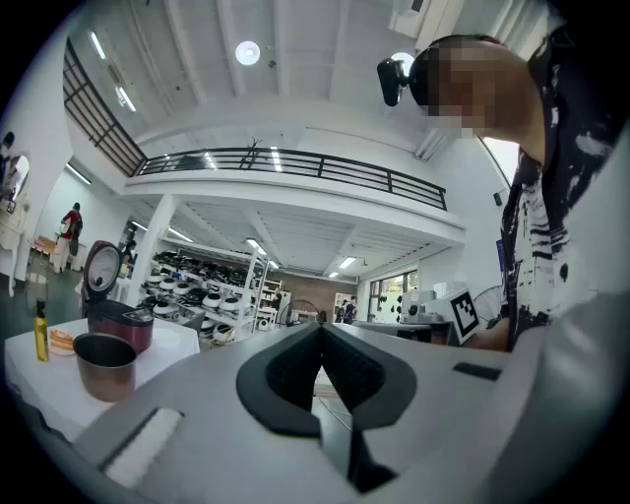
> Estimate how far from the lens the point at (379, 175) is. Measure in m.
2.543m.
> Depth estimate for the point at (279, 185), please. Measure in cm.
207.6cm.
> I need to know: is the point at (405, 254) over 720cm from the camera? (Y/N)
N.
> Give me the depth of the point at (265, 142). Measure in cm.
479.9cm.
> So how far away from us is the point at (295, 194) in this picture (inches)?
80.6in.
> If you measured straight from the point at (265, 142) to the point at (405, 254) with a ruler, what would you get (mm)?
6192mm.
